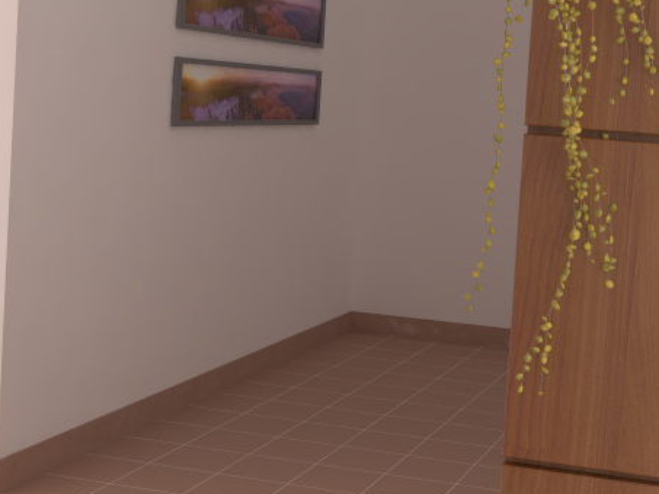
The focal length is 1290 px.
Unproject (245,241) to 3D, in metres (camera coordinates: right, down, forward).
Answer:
(-0.34, -0.02, 5.36)

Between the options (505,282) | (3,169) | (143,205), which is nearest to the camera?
(3,169)

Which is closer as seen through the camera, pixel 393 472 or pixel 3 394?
pixel 3 394

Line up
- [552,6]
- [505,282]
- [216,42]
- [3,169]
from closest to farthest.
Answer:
[552,6] < [3,169] < [216,42] < [505,282]

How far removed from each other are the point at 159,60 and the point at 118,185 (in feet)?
1.59

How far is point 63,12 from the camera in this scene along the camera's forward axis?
394 centimetres

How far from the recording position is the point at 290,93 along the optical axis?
5622 mm

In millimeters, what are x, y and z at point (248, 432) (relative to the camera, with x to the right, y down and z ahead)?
(-283, 653, 4665)

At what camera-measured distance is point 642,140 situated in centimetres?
148

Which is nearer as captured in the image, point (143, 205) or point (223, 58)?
point (143, 205)

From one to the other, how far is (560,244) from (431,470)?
2875 mm

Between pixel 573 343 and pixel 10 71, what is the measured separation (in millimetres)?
2612

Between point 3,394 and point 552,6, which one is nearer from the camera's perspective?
point 552,6

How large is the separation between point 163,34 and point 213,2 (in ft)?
1.25

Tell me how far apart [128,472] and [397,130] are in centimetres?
285

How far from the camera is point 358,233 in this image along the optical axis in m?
6.62

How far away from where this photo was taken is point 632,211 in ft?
4.84

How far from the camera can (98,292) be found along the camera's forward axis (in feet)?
14.1

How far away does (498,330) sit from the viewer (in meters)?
6.40

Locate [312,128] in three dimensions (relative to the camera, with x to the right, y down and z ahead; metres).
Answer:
(-0.08, -0.54, 5.92)

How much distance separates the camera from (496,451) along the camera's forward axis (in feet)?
14.9

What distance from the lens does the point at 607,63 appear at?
1468mm

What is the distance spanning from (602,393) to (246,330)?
13.2 ft
